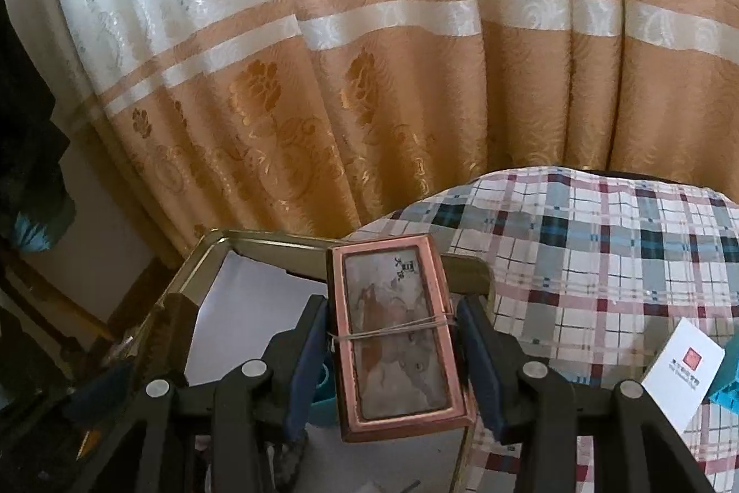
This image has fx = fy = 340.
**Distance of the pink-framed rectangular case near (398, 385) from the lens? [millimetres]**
94 mm

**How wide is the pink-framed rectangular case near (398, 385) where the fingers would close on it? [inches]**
1.5 in

